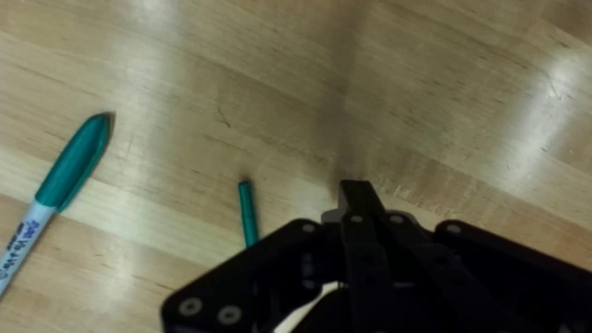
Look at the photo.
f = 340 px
Q: how long is the green cap at (75, 164) actually, not in the image
Answer in centimeters.
A: 5.5 cm
Q: How far does the green cap at (75, 164) lie from the point of view of this shot? Answer in centimeters.
A: 16.2 cm
